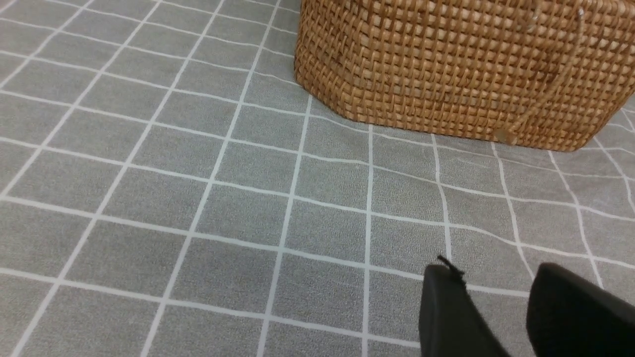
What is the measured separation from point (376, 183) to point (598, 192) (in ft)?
0.558

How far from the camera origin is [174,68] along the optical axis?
335 millimetres

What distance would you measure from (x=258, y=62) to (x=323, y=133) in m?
0.095

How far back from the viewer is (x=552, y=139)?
34.6 cm

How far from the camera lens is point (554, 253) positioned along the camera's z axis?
0.278 m

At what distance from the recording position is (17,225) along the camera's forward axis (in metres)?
0.220

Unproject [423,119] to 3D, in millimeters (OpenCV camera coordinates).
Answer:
(77, -48, 330)

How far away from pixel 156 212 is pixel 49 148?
77mm

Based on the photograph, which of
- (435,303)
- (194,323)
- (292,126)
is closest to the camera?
(435,303)

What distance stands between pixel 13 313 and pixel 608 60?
36.6 centimetres

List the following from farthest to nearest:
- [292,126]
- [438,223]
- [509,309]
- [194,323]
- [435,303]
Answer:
[292,126]
[438,223]
[509,309]
[194,323]
[435,303]

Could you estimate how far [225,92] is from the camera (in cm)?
32.7

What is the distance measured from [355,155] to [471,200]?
0.082m

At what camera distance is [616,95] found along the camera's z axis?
32.0 centimetres

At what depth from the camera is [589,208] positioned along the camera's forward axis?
314 mm

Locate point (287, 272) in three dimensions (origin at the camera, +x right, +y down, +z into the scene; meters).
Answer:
(-0.017, 0.046, 0.231)

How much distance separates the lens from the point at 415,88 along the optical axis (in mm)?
312

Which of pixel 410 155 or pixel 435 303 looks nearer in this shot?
pixel 435 303

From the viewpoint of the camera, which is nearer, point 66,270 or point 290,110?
point 66,270

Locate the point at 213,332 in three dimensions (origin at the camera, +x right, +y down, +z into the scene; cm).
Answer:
(-4.8, 6.7, 20.2)

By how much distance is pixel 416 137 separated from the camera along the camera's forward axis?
335mm

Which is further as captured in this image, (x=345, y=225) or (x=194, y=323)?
(x=345, y=225)

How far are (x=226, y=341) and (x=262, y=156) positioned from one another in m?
0.125
